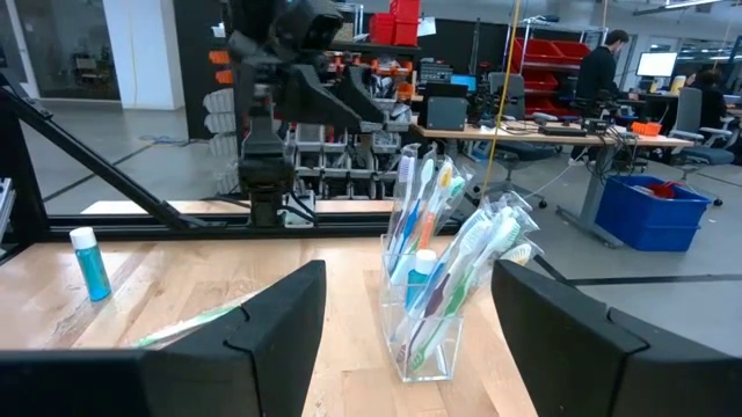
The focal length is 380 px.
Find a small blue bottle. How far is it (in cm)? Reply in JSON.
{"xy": [81, 235], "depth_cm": 43.9}
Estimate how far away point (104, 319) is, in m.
0.43
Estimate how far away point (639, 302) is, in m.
1.99
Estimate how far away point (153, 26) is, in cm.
454.5
